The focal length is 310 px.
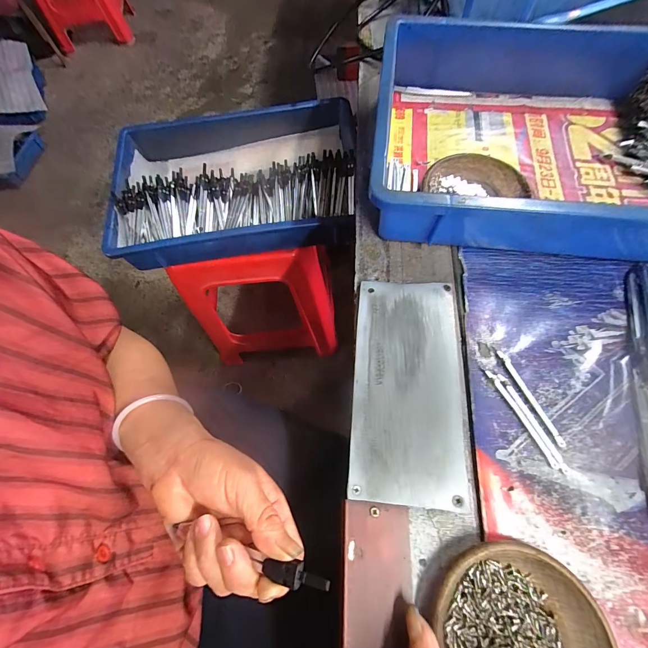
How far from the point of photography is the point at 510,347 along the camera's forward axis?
0.297m

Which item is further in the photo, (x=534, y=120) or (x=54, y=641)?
(x=534, y=120)

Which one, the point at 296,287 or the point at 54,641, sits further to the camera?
the point at 296,287

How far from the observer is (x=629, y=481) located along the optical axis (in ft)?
0.822

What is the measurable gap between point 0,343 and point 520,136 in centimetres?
55.4

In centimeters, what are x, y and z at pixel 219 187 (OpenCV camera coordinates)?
(-17.0, -22.2, 51.1)

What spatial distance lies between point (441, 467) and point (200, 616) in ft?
0.865

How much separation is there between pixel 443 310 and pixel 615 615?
0.826 ft

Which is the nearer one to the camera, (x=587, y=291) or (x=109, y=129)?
(x=587, y=291)

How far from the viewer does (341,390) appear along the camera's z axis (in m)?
0.923

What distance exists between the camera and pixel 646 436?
0.858 feet

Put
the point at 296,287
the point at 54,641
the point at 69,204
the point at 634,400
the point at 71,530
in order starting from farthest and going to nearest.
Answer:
the point at 69,204 > the point at 296,287 > the point at 634,400 > the point at 71,530 > the point at 54,641

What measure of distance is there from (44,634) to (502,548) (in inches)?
12.18

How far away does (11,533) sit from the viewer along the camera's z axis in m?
0.195

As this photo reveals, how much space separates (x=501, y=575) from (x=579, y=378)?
179 millimetres

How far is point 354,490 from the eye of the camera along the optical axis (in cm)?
25.0

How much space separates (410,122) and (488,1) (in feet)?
0.656

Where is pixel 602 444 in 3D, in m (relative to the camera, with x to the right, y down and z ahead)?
(0.235, 0.101, 0.263)

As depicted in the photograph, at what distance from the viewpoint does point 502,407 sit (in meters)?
0.278

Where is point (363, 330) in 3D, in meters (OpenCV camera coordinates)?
(0.038, 0.006, 0.302)

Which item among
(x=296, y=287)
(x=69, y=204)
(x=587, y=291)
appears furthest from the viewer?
(x=69, y=204)

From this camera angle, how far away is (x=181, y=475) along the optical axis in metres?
0.226

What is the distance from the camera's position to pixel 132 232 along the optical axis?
505 mm
